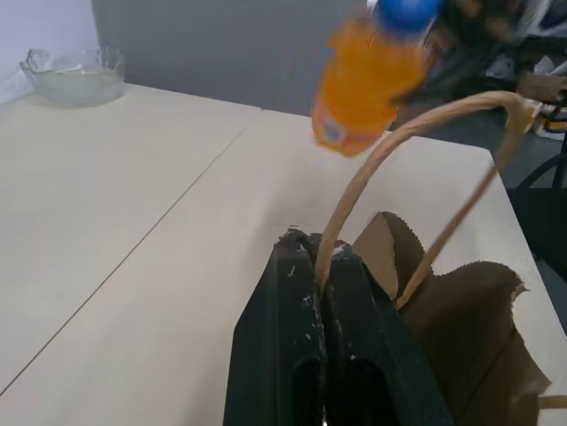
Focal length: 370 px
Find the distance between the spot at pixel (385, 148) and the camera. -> Its depth is about 75 mm.
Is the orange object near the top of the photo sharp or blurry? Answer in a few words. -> Blurry and out of focus
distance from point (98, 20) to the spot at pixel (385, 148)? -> About 888 mm apart.
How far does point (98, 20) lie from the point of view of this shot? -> That's 759 mm.
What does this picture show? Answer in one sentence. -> A dark gripper is at a brown paper bag with a twisted handle beside a pale tabletop, with a blurry orange bottle with a blue cap above and a clear bowl in the background.
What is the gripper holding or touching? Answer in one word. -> Bag
